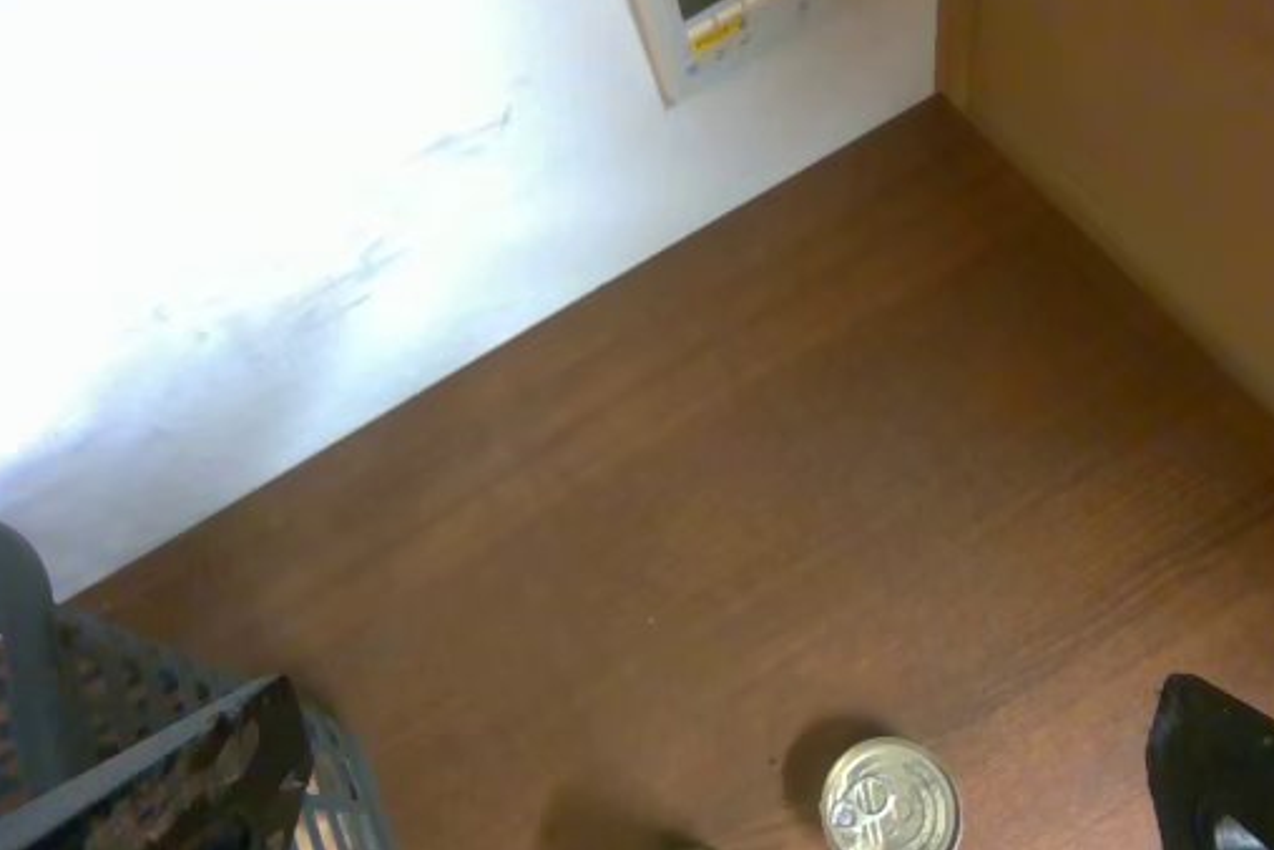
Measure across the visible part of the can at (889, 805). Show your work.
Physical span ~ 7.5 cm
Opposite edges: (820, 805), (958, 805)
Apparent span = 958 - 820 = 138 px
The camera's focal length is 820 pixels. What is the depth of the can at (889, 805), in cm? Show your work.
Depth = focal length * physical span / apparent span = 820 * 7.5 / 138 = 44.6 cm
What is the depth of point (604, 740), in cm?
51.4
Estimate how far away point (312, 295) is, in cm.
53.1
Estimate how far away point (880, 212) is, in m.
0.65
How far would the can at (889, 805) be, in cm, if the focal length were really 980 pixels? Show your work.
Depth = focal length * physical span / apparent span = 980 * 7.5 / 138 = 53.3 cm
